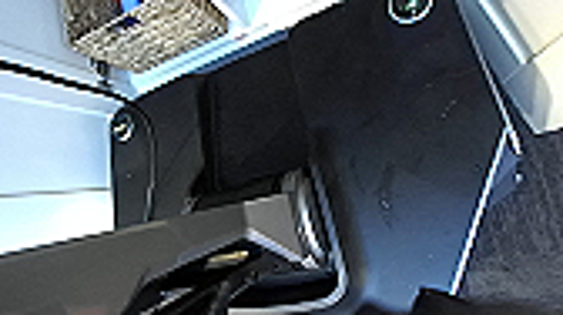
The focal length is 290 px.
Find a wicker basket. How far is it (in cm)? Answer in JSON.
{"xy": [132, 38], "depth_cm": 65.3}
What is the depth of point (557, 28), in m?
0.354
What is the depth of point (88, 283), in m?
0.128
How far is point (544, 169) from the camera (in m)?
0.550
